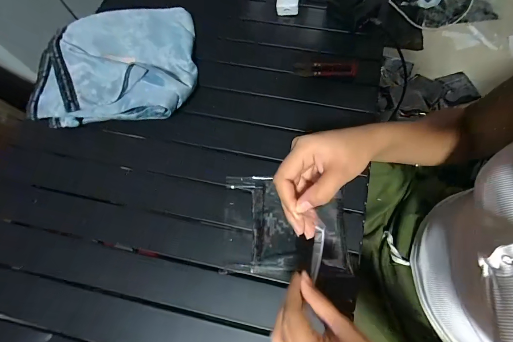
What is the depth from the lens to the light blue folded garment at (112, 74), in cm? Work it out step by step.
Edges: (34, 85), (198, 71)
Actual size across the view ≈ 29.3 cm
Size in pixels = √((198 - 34)² + (85 - 71)²) = 165 px
Focal length ≈ 270 px
Distance = focal length × actual size / size in pixels = 270 × 29.3 / 165 = 47.9 cm
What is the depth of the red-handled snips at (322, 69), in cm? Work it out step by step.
Edges: (294, 69), (357, 69)
Actual size across the view ≈ 11.2 cm
Size in pixels = 357 - 294 = 63 px
Distance = focal length × actual size / size in pixels = 270 × 11.2 / 63 = 48.0 cm
